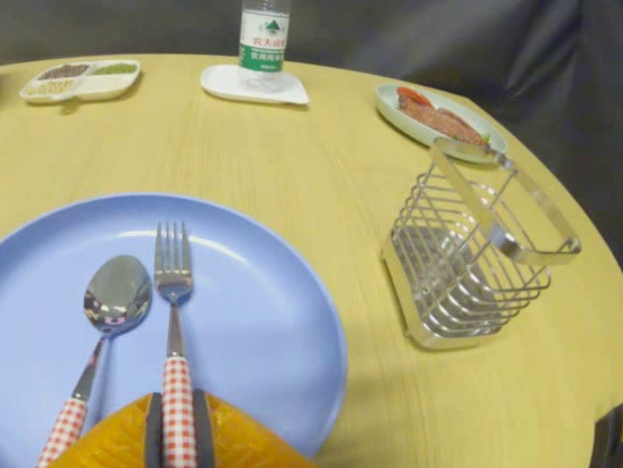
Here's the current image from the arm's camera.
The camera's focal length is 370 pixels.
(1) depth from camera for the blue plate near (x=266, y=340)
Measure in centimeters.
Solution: 19.2 centimeters
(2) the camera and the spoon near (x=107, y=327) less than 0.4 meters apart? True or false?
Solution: true
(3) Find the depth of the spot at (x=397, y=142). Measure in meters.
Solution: 0.440 meters
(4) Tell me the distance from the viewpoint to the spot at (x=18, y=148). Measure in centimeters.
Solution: 28.7 centimeters
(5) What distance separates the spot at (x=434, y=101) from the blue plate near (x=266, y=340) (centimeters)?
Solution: 54.8 centimeters
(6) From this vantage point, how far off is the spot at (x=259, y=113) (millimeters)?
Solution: 423 millimeters
